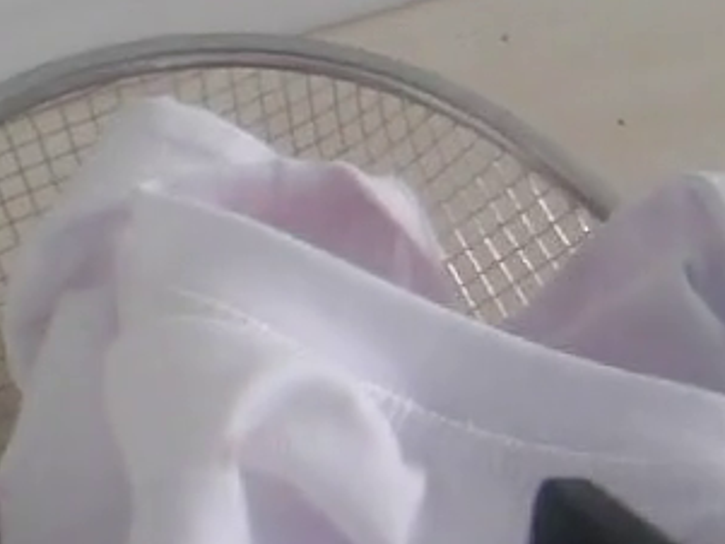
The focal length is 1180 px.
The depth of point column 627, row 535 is 10.4 cm.
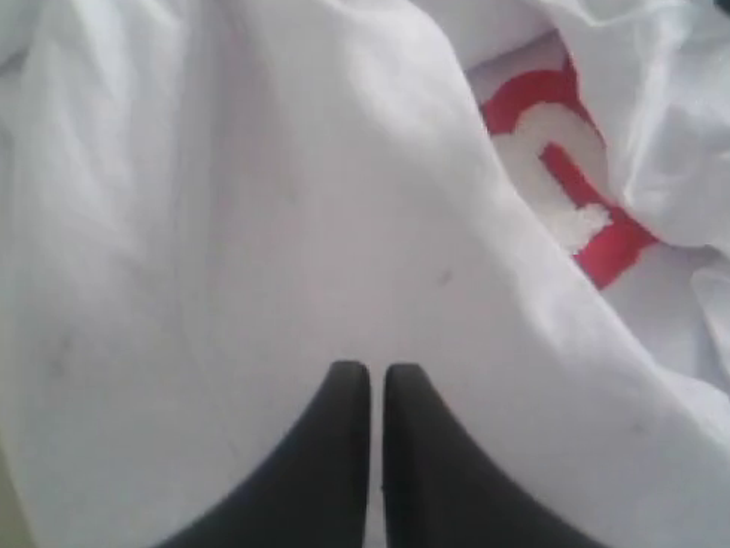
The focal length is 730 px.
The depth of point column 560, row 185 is 22.3 cm.
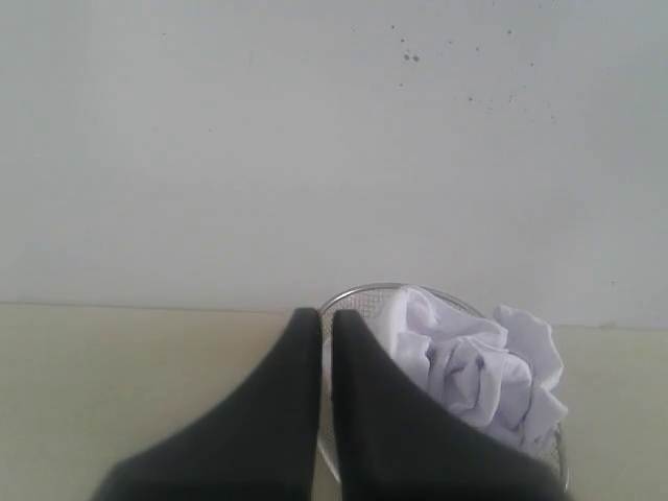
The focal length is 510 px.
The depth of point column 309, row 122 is 54.3 cm.
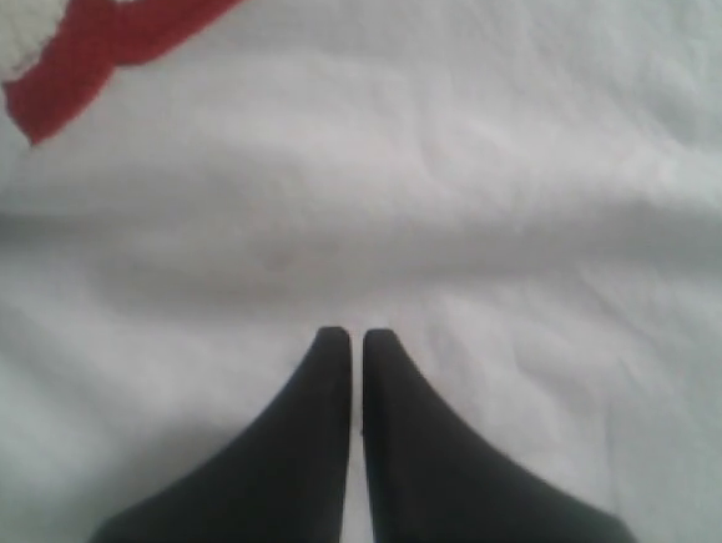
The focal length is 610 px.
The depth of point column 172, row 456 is 12.8 cm.
